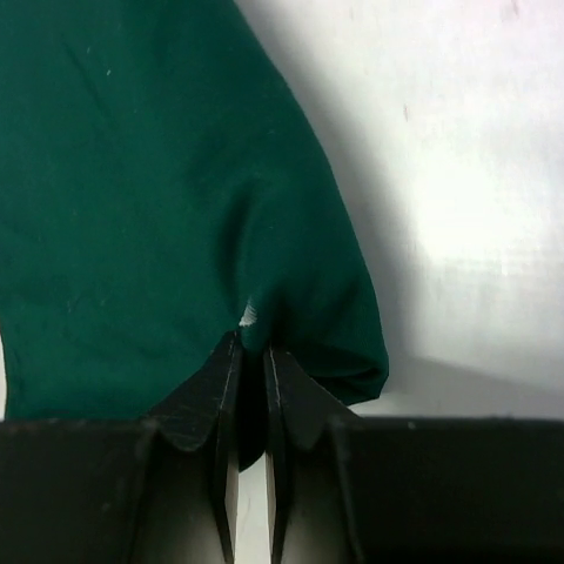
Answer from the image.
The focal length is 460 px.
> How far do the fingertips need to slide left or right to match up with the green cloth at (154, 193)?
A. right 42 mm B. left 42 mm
B.
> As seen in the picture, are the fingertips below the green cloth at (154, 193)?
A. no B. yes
B.
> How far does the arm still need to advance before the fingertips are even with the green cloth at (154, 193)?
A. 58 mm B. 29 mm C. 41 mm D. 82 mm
D.
